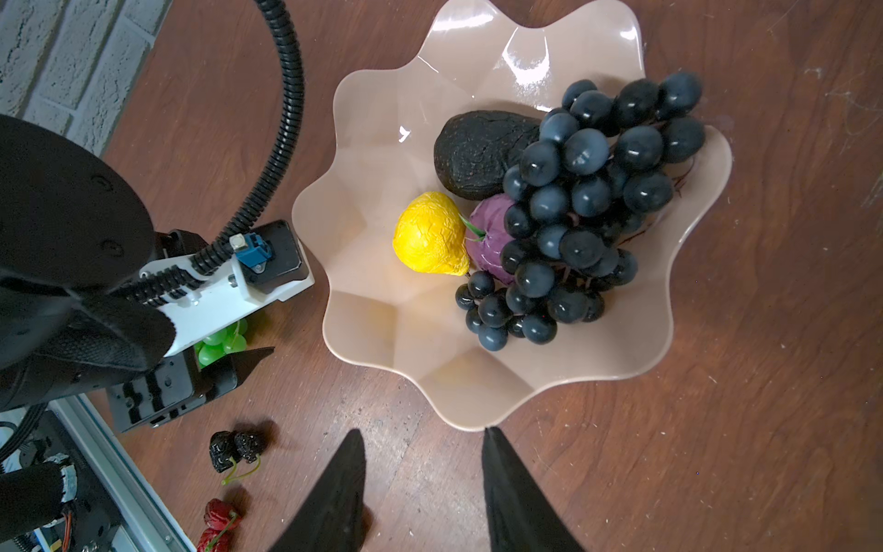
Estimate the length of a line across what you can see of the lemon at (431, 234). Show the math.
True span: about 5.3 cm
Edge pixels: (429, 272), (435, 192)
Span in the image = sqrt((435 - 429)^2 + (272 - 192)^2) = 80 px
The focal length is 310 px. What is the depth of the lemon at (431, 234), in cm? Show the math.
Depth = focal length * true span / span in the image = 310 * 5.3 / 80 = 20.5 cm
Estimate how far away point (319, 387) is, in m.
0.284
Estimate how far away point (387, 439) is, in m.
0.256
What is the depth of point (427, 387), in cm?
19.3
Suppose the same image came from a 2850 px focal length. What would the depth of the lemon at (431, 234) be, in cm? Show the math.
Depth = focal length * true span / span in the image = 2850 * 5.3 / 80 = 188.8 cm
